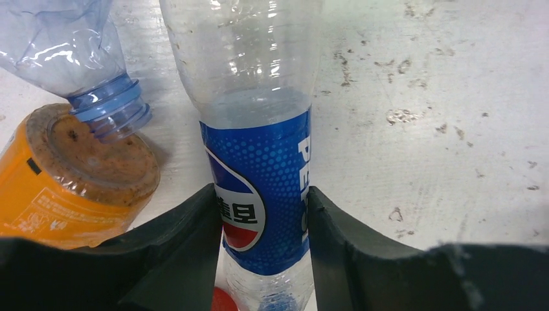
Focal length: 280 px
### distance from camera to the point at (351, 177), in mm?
198

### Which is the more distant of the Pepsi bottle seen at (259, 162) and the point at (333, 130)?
point at (333, 130)

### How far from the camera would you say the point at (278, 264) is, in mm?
134

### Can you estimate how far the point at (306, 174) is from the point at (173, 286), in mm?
71

